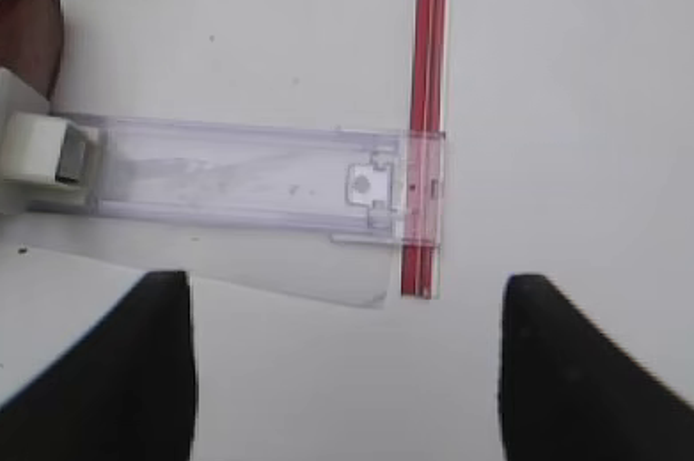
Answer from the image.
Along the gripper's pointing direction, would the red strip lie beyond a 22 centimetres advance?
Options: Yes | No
No

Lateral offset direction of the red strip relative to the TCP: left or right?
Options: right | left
right

